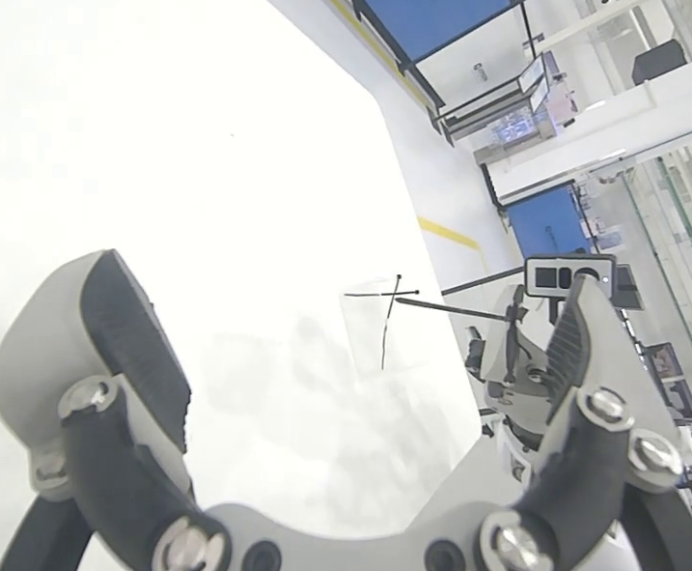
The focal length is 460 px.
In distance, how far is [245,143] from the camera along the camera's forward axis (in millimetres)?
366

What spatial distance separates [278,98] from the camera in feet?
1.435

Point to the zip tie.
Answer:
(406, 294)

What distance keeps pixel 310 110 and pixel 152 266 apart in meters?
0.311

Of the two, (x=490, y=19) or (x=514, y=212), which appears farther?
(x=514, y=212)

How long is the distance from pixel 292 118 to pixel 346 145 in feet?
0.355

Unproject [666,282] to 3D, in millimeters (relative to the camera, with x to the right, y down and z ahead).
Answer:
(3107, -39, 4169)

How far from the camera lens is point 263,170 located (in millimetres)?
379

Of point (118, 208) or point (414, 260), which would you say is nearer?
point (118, 208)

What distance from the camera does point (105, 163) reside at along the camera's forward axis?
0.800 feet

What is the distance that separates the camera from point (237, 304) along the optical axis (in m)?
0.305

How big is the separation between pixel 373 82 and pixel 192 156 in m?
2.424

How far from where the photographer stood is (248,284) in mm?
320

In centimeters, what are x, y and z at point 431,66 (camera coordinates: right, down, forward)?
(65.0, -165.3, 315.8)

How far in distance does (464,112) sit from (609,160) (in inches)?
49.34

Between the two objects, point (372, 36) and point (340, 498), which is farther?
point (372, 36)

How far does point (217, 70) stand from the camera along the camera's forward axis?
36.1 centimetres

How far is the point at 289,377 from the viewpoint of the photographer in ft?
1.077
